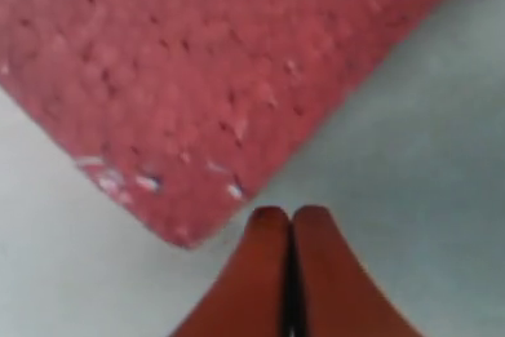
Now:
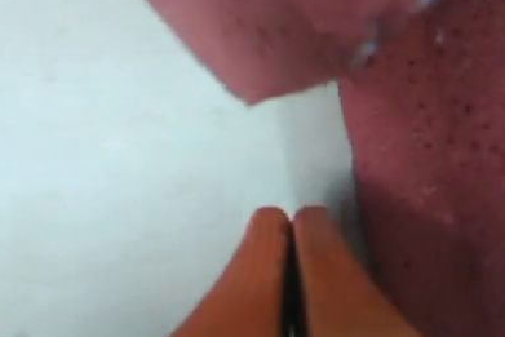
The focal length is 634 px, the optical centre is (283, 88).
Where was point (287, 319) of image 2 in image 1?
on the gripper
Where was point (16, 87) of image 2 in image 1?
out of view
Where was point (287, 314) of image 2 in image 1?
on the gripper
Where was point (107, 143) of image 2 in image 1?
out of view
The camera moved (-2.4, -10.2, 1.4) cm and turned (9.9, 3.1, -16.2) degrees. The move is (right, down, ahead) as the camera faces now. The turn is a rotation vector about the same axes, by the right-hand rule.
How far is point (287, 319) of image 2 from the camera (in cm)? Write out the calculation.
Match in image 1: it moves with the camera, so can't triangulate
Estimated depth ≈ 9.5 cm
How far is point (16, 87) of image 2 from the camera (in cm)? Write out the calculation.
Match in image 1: out of view, so can't triangulate
Estimated depth ≈ 13.7 cm
